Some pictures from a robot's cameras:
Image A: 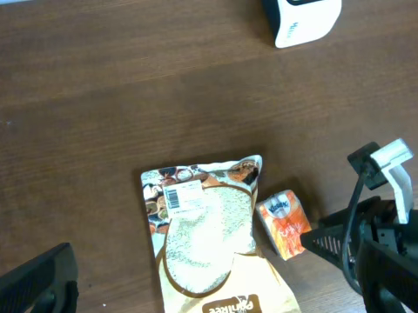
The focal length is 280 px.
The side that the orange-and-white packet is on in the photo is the right.
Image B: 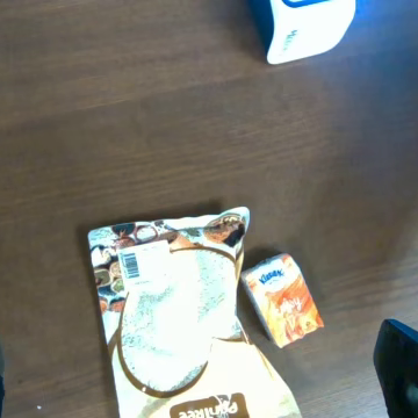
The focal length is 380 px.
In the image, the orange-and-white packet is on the right.
